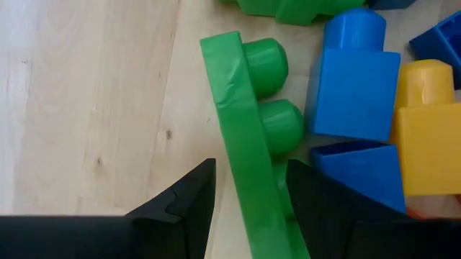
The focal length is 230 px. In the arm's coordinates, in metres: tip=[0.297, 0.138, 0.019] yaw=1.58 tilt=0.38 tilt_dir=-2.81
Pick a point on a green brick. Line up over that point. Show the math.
Green brick: pixel (248, 155)
Spot straight below the gripper: (254, 172)
Gap right in the image: about -0.002 m
Gap up in the image: about 0.009 m
Image right, in the arm's axes = (cos(yaw), sin(yaw)) = (cos(1.58), sin(1.58)) = (-0.009, 1.000)
Image up, in the arm's axes = (-sin(yaw), cos(yaw)) = (-1.000, -0.009)
Move = gap right * image right + gap up * image up = -0.002 * (-0.009, 1.000) + 0.009 * (-1.000, -0.009) = (-0.009, -0.002) m
New position = tip + move = (0.297, 0.138) + (-0.009, -0.002) = (0.288, 0.136) m
Distance to move = sqrt((-0.009)^2 + (-0.002)^2) = 0.009 m
Lined up to begin with (within 0.02 m)? 0.009 < 0.02, so yes
